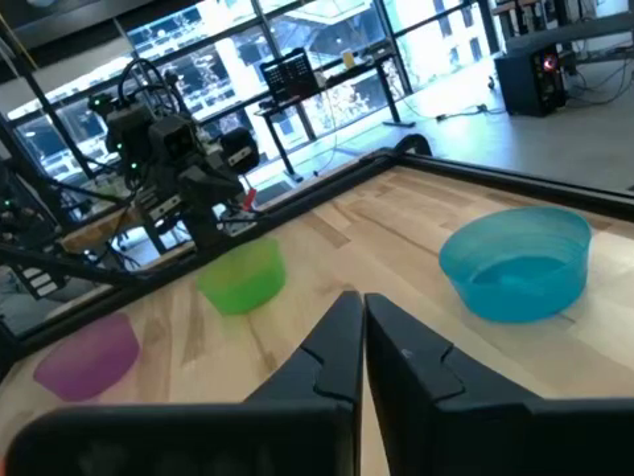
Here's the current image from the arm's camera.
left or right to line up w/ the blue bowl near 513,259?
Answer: Confirmed: right.
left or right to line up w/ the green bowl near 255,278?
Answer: Confirmed: left.
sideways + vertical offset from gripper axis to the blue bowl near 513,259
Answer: It's 15.8 cm right and 10.3 cm down in the gripper's frame.
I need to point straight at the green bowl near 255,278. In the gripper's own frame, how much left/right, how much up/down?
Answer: It's 10.5 cm left and 17.1 cm down.
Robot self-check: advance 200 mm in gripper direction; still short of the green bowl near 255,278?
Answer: Yes.
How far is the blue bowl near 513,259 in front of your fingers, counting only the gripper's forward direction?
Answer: Around 27.5 cm forward.
